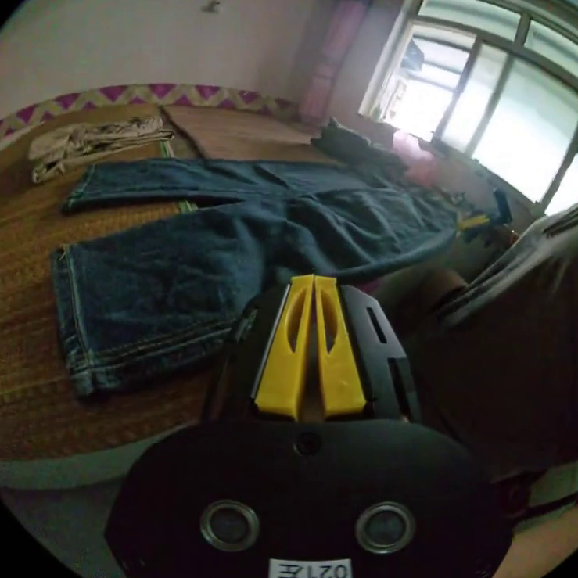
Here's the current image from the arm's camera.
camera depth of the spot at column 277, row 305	10 cm.
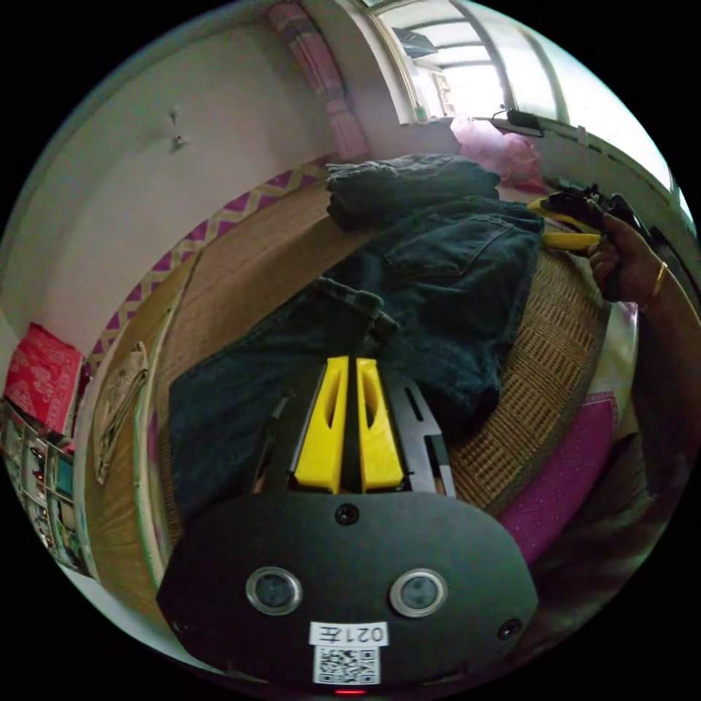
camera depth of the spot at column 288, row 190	174 cm.
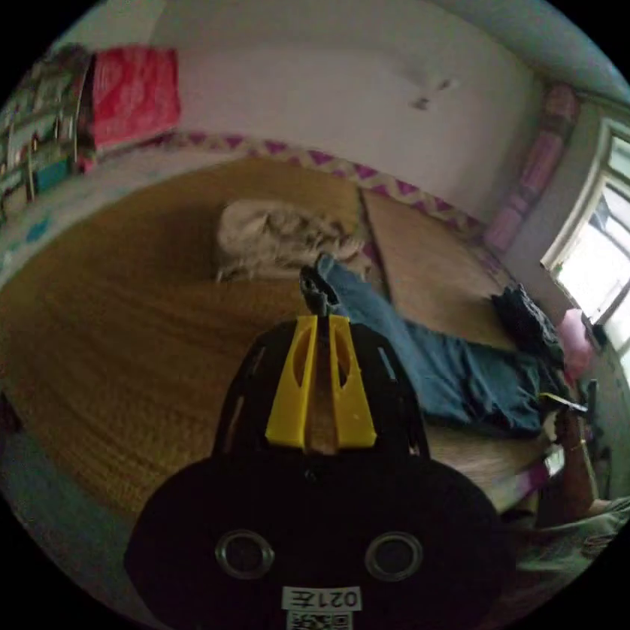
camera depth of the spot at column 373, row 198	175 cm.
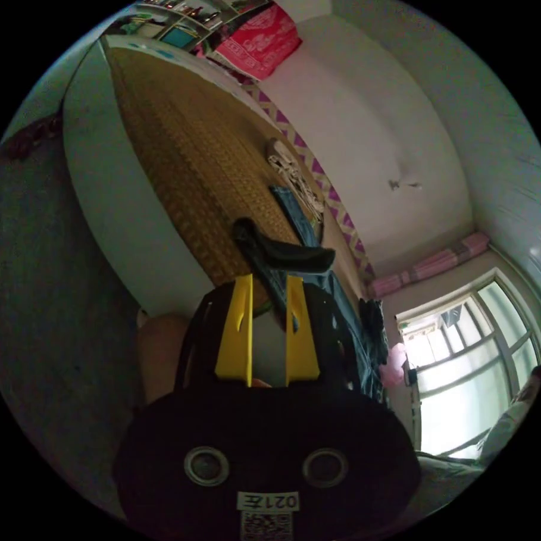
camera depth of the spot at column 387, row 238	253 cm.
